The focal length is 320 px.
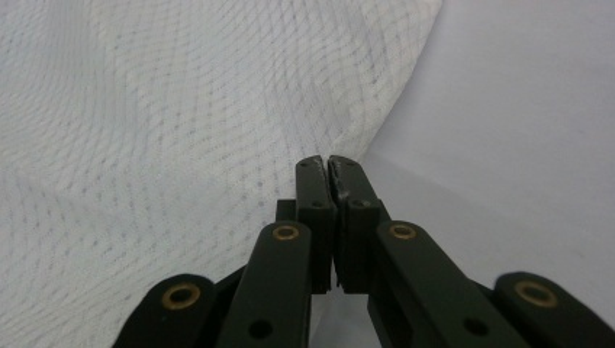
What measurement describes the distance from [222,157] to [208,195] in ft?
0.05

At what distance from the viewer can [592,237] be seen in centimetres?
9.9

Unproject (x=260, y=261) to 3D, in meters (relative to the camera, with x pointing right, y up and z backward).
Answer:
(-0.009, -0.017, -0.060)

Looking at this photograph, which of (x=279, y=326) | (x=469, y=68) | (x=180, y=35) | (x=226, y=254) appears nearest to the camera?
(x=279, y=326)

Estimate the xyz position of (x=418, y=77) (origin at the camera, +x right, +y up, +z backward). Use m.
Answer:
(0.046, 0.040, -0.130)

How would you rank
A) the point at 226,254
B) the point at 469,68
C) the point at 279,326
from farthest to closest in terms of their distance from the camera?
the point at 469,68 → the point at 226,254 → the point at 279,326

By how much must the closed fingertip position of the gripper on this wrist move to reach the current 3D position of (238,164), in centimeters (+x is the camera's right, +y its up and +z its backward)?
(-3.4, 1.2, -0.5)

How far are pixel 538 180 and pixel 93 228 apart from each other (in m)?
0.17

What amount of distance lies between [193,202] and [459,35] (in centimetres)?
13.0

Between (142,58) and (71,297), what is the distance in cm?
11.1

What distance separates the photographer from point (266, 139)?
12.0 centimetres

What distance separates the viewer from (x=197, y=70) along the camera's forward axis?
146 millimetres

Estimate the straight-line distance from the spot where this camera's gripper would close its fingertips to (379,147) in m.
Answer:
0.03

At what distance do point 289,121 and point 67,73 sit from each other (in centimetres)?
13.5

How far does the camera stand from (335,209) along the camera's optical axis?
0.08 metres

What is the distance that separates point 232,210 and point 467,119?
3.72 inches

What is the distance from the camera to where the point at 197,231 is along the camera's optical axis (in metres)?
0.11

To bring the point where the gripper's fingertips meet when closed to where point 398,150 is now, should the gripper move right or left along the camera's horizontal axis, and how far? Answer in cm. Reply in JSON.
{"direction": "right", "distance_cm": 2.6}

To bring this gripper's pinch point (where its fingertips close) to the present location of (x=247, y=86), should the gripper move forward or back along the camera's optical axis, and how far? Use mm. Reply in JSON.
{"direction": "forward", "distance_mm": 24}

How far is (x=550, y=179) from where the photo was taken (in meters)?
0.11

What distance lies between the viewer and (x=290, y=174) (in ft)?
0.36

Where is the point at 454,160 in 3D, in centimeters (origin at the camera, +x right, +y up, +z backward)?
(5.5, 0.5, -11.5)

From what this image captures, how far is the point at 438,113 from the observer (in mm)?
123

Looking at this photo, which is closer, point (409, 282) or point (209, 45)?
point (409, 282)

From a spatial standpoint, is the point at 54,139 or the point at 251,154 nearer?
the point at 251,154

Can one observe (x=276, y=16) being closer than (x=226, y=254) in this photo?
No

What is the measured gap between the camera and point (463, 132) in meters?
0.12
